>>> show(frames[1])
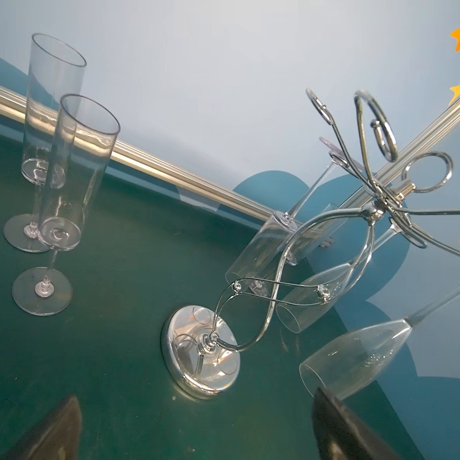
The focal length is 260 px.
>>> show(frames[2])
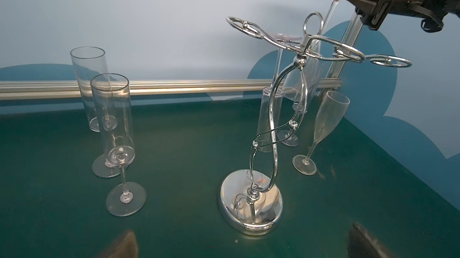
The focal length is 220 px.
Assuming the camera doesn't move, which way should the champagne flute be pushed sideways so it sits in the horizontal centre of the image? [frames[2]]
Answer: left
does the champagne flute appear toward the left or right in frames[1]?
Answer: left
